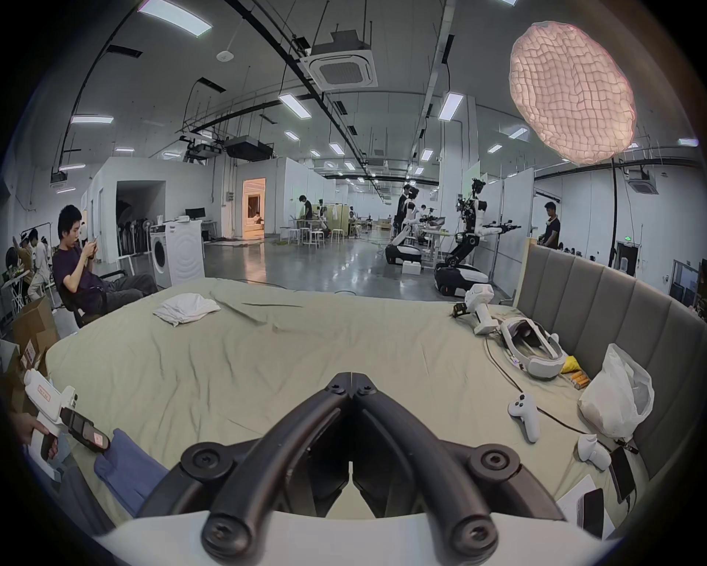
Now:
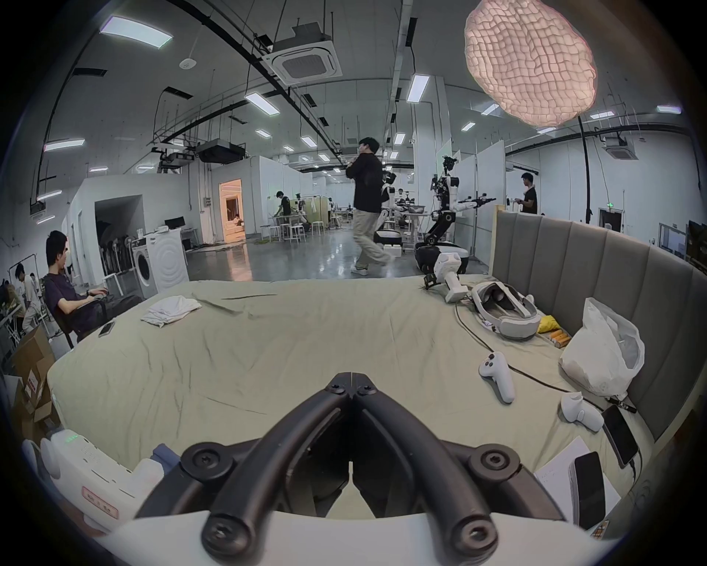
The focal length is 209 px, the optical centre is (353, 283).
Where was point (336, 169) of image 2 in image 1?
[360, 179]
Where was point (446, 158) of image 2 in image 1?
[476, 181]
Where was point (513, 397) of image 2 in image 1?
[538, 437]
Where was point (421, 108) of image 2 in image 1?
[451, 126]
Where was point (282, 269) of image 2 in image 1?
[297, 273]
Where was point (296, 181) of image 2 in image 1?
[320, 187]
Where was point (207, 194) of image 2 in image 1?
[231, 189]
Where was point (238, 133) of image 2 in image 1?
[267, 132]
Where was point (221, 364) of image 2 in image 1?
[244, 382]
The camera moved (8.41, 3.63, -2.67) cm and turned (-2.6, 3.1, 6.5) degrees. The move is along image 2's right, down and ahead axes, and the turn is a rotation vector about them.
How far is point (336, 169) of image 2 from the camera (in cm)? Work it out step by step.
In image 1: (360, 179)
Lens distortion: too large to triangulate
Estimated depth: about 658.3 cm
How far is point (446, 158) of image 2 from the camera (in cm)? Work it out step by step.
In image 1: (476, 181)
Lens distortion: too large to triangulate
Estimated depth: about 221.0 cm
